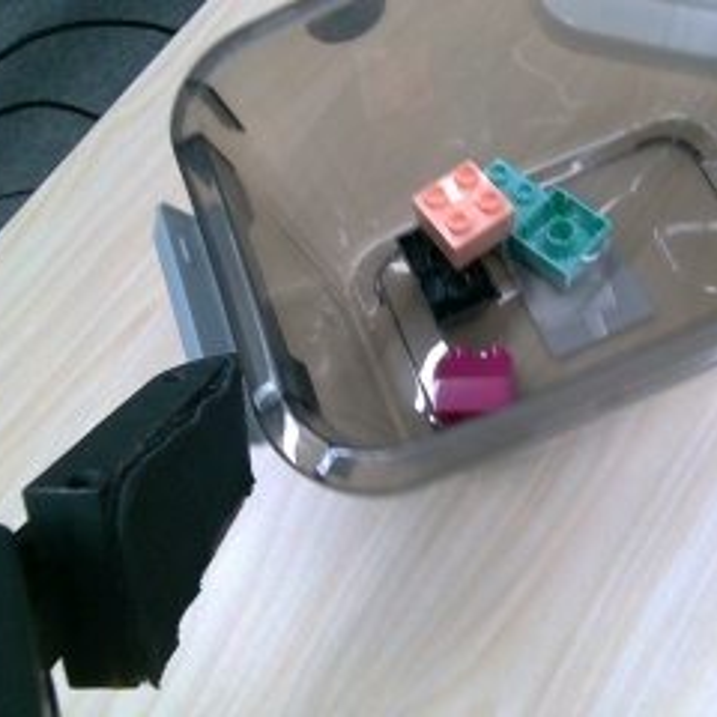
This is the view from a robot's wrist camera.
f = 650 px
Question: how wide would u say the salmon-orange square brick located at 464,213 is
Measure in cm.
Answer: 3.2 centimetres

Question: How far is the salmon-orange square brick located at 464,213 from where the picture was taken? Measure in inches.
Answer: 10.6 inches

